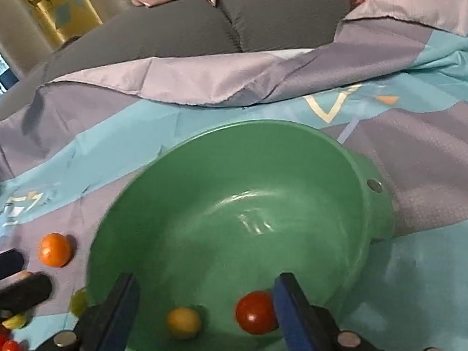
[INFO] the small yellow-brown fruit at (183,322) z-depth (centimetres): 22
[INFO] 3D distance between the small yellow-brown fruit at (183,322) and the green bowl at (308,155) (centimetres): 16
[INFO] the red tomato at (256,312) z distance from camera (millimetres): 194
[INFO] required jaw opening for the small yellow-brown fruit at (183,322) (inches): 1
